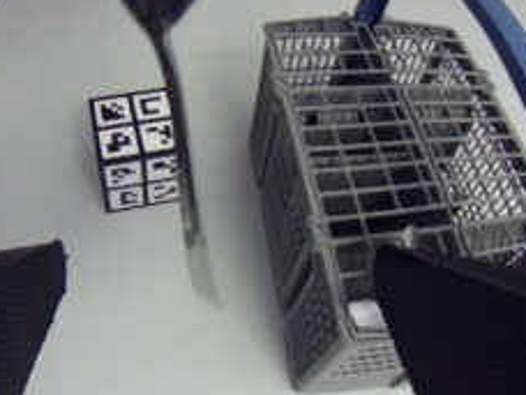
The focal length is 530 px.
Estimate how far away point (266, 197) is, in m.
0.36
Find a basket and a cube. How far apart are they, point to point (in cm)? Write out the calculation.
Basket: pixel (393, 162), depth ≈ 27.1 cm
Cube: pixel (132, 116), depth ≈ 35.8 cm
Gap across the image ≈ 15.6 cm
Depth gap = 35.8 - 27.1 = 8.7 cm
Total distance = √(gap across the image² + depth gap²) = √(15.6² + 8.7²) = 17.9 cm
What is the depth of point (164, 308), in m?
0.33
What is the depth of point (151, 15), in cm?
9.3
